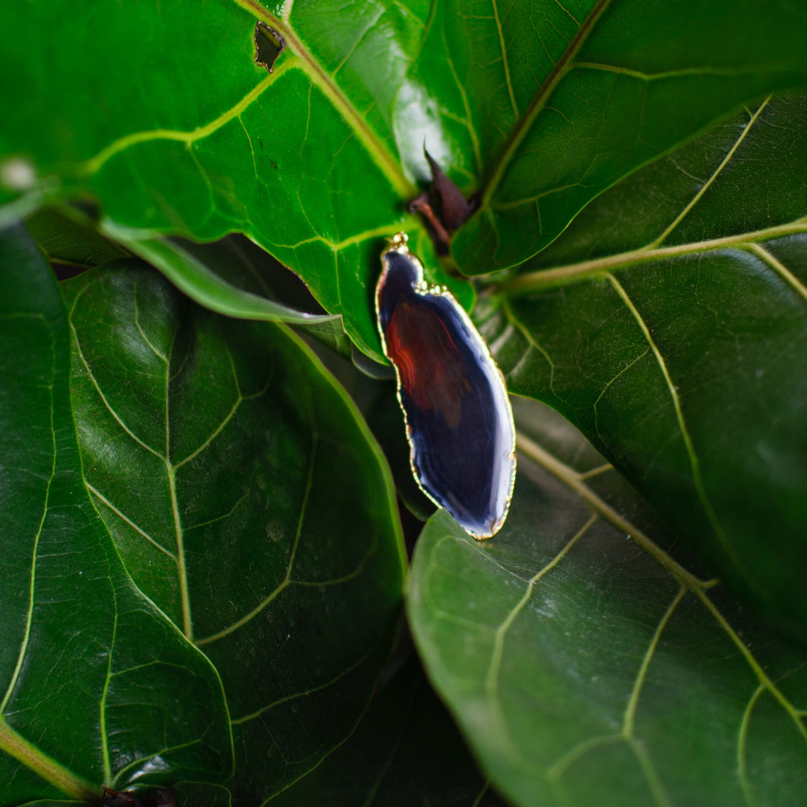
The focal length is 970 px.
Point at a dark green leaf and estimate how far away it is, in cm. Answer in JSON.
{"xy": [241, 507], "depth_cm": 24.6}
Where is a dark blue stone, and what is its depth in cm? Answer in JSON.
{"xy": [446, 395], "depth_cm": 23.3}
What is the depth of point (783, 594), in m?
0.20
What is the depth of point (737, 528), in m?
0.21
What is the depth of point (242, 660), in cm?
24.9
